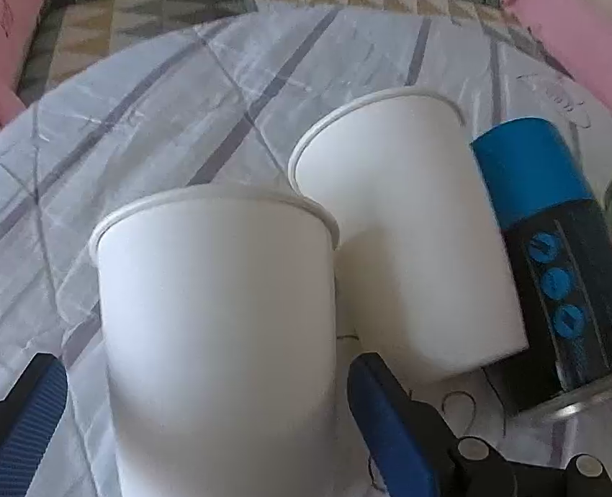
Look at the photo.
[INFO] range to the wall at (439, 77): no wall in view
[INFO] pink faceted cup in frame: no
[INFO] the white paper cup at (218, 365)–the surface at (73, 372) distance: 8 cm
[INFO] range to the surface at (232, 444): 9 cm
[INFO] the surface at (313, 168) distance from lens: 15 cm
